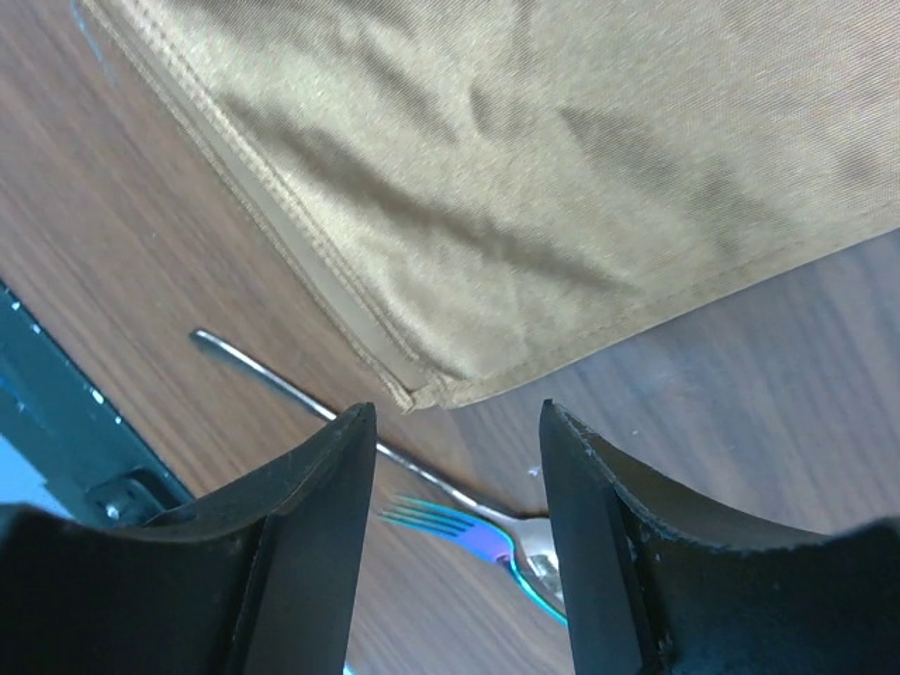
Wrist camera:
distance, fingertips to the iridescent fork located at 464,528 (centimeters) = 10
